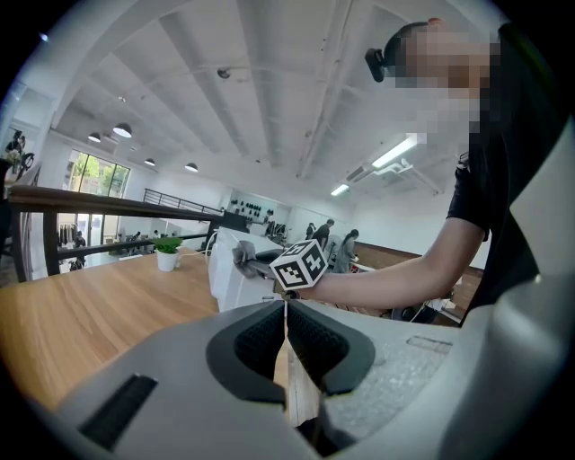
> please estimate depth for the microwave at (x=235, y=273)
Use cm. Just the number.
36
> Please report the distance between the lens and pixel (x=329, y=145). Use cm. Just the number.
315
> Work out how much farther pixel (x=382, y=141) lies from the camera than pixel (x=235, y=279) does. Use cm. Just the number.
184
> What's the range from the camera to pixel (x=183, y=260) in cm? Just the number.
70
